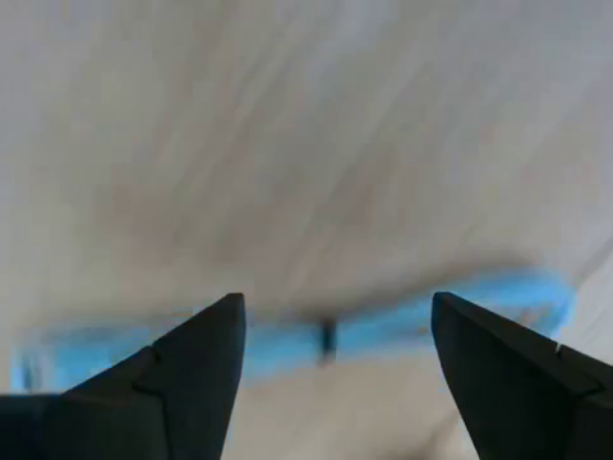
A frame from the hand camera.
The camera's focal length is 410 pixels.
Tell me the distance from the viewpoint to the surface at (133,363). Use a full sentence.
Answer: From the viewpoint of this photo, the surface at (133,363) is 67mm away.
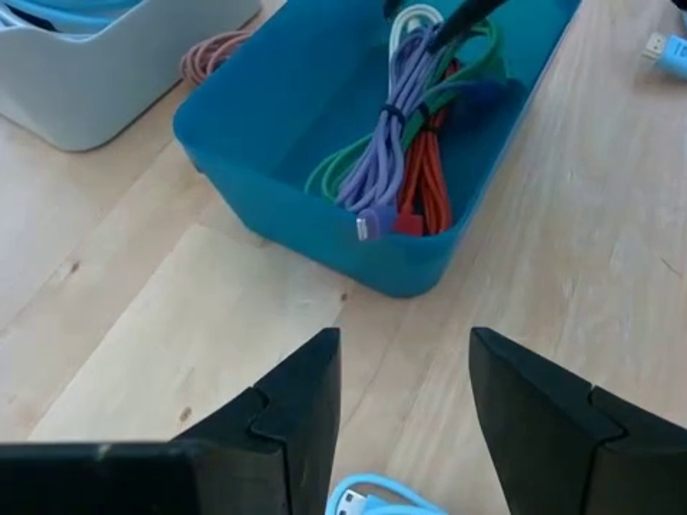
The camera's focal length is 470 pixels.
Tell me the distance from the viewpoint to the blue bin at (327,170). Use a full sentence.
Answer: From the viewpoint of this photo, the blue bin at (327,170) is 242mm away.
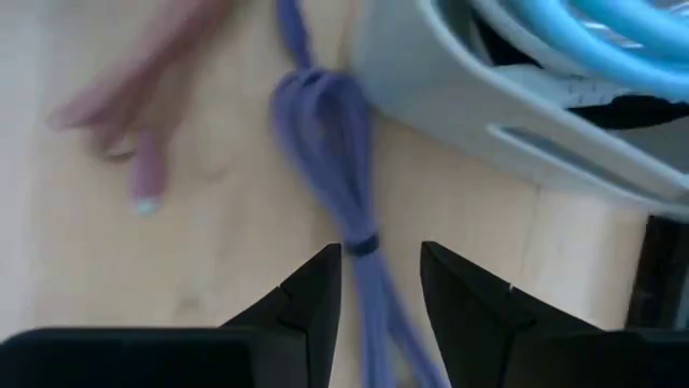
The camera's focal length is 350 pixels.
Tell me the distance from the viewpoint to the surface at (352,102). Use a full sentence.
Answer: From the viewpoint of this photo, the surface at (352,102) is 128mm away.
